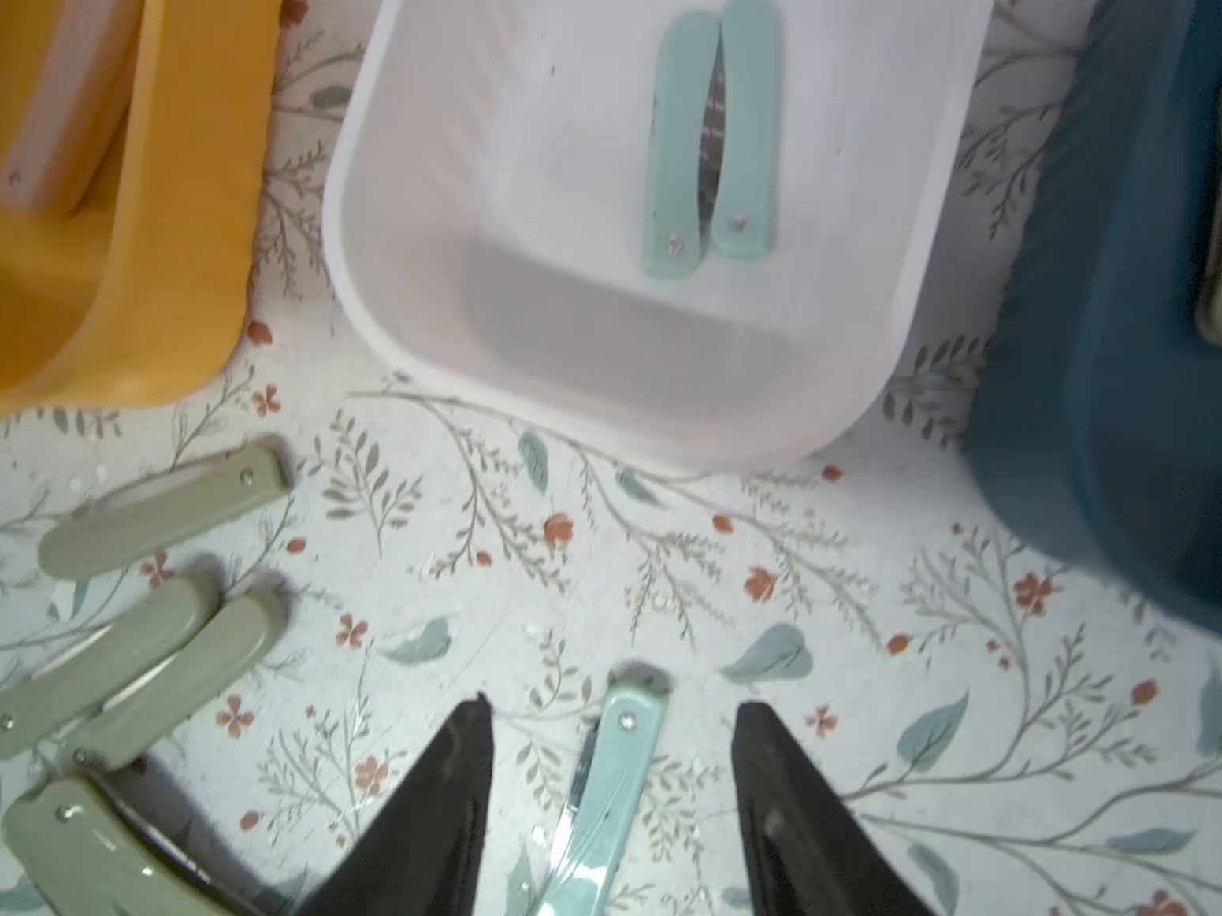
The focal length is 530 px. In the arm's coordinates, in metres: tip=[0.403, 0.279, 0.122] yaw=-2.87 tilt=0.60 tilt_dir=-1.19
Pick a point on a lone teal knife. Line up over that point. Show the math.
Lone teal knife: at (612, 788)
Where the gripper would land: (635, 618)
Gap right in the picture ≈ -0.009 m
Gap up in the picture ≈ -0.057 m
Picture right, in the arm's axes = (cos(yaw), sin(yaw)) = (cos(-2.87), sin(-2.87)) = (-0.963, -0.268)
Picture up, in the arm's axes = (-sin(yaw), cos(yaw)) = (0.268, -0.963)
Move = gap right · picture right + gap up · picture up = -0.009 · (-0.963, -0.268) + (-0.057) · (0.268, -0.963) = (-0.007, 0.057) m
New position = tip + move = (0.403, 0.279) + (-0.007, 0.057) = (0.396, 0.336) m
Length of the move = √((-0.007)² + 0.057²) = 0.057 m
Lined up already (within 0.02 m)? 0.057 ≥ 0.02, so no
